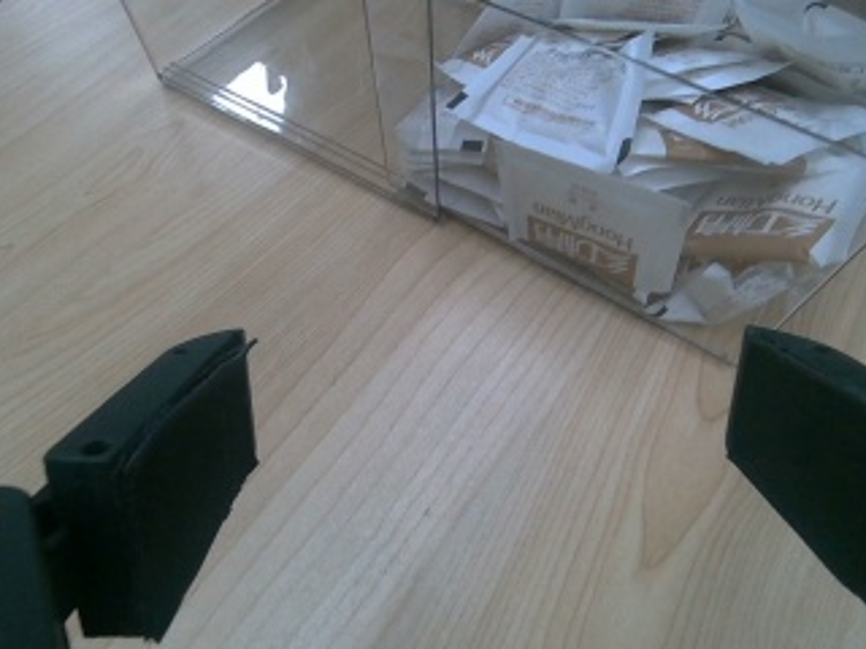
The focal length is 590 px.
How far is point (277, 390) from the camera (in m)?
0.215
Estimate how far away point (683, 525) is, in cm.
18.4
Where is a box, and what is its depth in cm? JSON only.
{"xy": [683, 144], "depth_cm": 18.9}
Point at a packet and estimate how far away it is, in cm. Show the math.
Pixel: (596, 223)
Edge pixels: (504, 197), (680, 251)
Size in the image = √((680 - 504)² + (251 - 197)²) = 184 px
True size ≈ 6.5 cm
Depth = focal length × true size / size in the image = 590 × 6.5 / 184 = 20.8 cm
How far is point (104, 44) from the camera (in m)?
0.337
